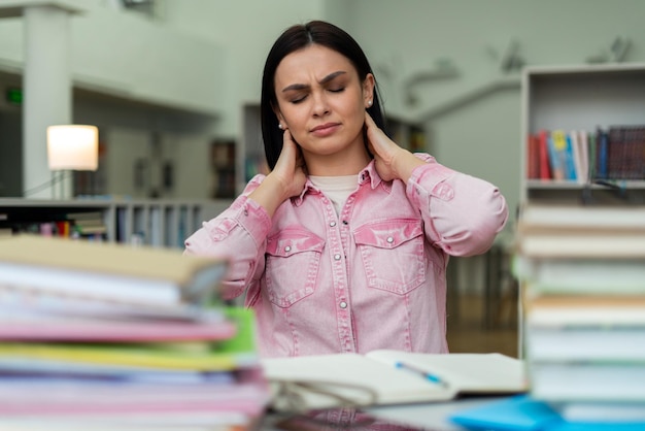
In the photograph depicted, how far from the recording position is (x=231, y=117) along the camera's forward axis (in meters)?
9.59

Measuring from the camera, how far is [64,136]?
397 cm

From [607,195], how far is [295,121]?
36.5 inches

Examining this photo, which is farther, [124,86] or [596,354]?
[124,86]

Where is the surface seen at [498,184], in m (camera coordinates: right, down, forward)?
(1.94, -0.35, 9.45)

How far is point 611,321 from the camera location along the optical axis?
74 cm

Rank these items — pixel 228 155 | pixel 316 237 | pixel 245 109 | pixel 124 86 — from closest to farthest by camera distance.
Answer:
pixel 316 237 → pixel 245 109 → pixel 124 86 → pixel 228 155

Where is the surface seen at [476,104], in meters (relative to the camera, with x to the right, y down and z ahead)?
(1.73, -1.25, 9.62)

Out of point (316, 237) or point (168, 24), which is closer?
point (316, 237)

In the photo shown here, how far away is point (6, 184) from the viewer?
27.5ft

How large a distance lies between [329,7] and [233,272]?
311 inches

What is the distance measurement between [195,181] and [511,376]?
8.66m

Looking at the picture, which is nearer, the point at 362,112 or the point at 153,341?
the point at 153,341

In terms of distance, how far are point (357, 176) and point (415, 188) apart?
0.60 feet

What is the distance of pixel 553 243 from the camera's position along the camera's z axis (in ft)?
2.44

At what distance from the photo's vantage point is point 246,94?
374 inches

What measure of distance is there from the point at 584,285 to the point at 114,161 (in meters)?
8.38

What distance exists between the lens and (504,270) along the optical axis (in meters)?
8.48

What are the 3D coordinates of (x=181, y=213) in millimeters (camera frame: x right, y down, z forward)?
(-810, -9, 4918)

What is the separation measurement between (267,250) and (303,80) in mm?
349

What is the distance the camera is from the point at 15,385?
0.70 m

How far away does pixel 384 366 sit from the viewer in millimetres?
1063

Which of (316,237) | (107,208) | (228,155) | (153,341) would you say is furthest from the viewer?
(228,155)
